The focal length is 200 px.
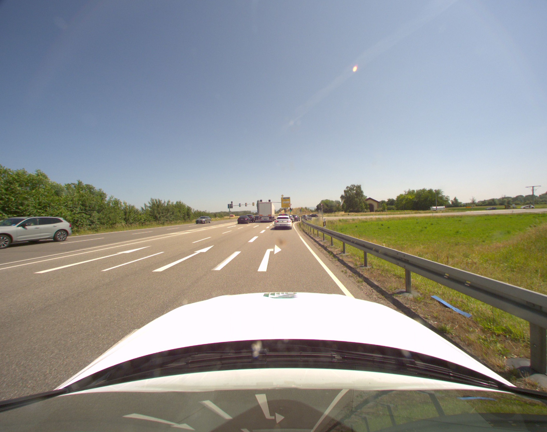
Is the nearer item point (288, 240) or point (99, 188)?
point (288, 240)

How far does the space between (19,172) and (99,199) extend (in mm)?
7401

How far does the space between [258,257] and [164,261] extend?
3265mm

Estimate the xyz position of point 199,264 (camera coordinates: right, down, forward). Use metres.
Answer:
(-2.48, 1.55, 6.48)

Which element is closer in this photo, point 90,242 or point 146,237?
point 90,242

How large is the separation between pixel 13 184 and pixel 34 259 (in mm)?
15506

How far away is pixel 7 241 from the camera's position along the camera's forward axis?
426 inches

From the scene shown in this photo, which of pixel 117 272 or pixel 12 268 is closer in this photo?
pixel 117 272

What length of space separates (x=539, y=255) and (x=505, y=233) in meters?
23.3

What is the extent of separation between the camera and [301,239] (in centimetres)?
1254

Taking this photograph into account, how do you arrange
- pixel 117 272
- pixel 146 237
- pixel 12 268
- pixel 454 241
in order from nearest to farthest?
1. pixel 117 272
2. pixel 12 268
3. pixel 146 237
4. pixel 454 241

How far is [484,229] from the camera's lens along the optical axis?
29595 mm

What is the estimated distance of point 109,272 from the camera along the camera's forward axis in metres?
5.76

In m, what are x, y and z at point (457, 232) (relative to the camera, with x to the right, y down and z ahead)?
(23.93, 2.26, 27.21)

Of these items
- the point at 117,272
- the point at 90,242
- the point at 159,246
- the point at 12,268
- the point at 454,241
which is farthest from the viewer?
the point at 454,241

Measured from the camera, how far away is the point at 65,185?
2348 centimetres

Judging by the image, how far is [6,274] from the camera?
575 centimetres

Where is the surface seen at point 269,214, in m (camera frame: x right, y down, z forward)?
(-1.45, 0.00, 39.36)

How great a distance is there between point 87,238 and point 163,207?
23718mm

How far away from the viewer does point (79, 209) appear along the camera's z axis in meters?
21.5

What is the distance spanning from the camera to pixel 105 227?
24021 millimetres

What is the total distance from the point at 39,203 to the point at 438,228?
162 ft

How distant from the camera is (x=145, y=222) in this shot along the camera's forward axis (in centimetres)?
3213
